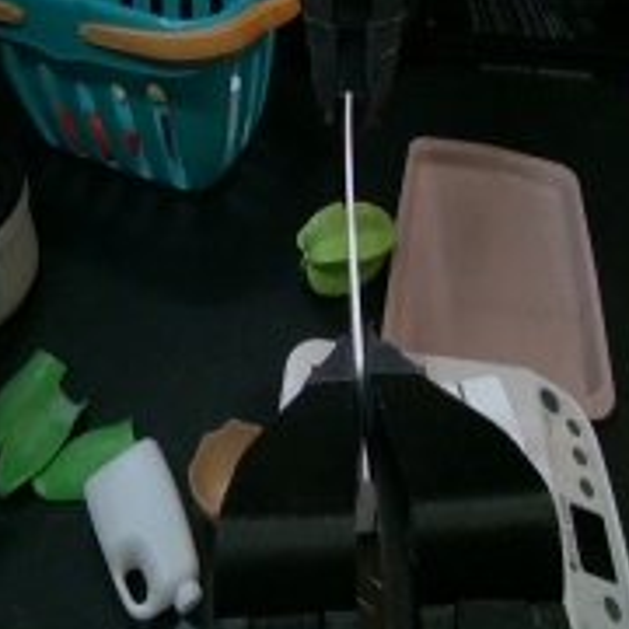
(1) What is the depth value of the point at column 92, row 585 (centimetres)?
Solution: approximately 29.0 centimetres
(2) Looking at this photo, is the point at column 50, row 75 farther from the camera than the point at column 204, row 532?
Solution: yes
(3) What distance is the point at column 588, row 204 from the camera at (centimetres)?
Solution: approximately 50.0 centimetres
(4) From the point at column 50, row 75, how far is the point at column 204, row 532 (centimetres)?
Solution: approximately 31.9 centimetres
